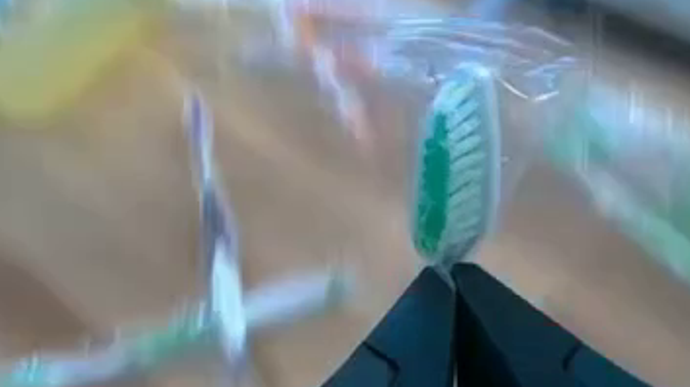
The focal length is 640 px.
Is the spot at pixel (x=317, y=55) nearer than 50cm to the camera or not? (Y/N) Y
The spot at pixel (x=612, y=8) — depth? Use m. 0.372
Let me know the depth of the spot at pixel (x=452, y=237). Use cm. 13.3
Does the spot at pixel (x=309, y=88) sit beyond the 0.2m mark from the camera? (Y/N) Y
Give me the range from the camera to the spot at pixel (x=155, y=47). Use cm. 45.8
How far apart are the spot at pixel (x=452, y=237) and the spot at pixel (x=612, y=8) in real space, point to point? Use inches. 11.9
